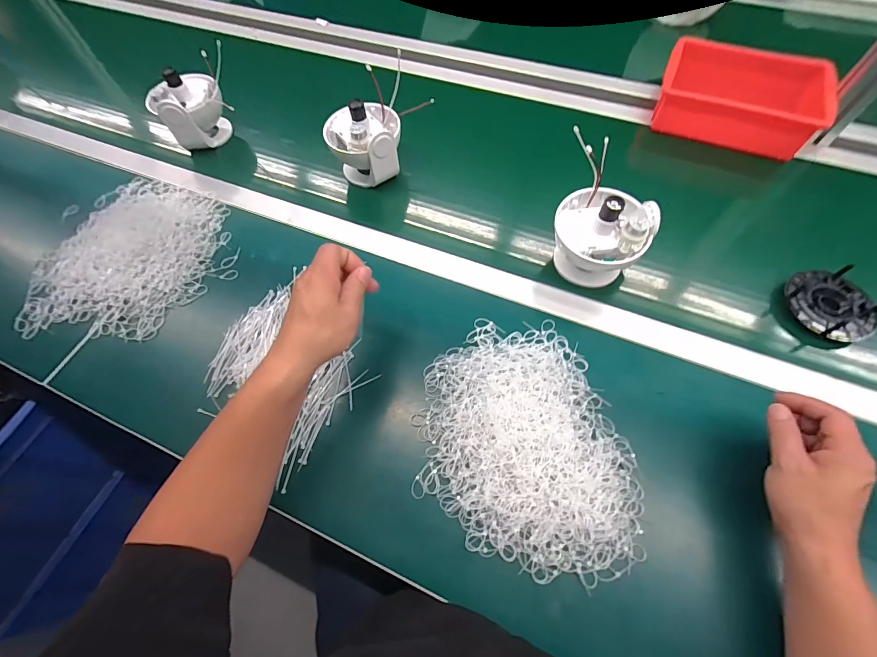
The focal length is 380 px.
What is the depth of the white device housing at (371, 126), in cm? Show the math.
Edge pixels: (368, 64), (363, 188)
True size ~ 20.0 cm
Size in the image = sqrt((368 - 363)**2 + (188 - 64)**2) = 124 px
Distance = focal length * true size / size in the image = 380 * 20.0 / 124 = 61.3 cm
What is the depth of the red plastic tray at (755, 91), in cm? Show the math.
Edge pixels: (663, 77), (836, 116)
True size ~ 30.1 cm
Size in the image = sqrt((836 - 663)**2 + (116 - 77)**2) = 177 px
Distance = focal length * true size / size in the image = 380 * 30.1 / 177 = 64.6 cm
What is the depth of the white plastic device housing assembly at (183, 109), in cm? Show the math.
Edge pixels: (145, 105), (229, 106)
True size ~ 14.9 cm
Size in the image = sqrt((229 - 145)**2 + (106 - 105)**2) = 84 px
Distance = focal length * true size / size in the image = 380 * 14.9 / 84 = 67.4 cm
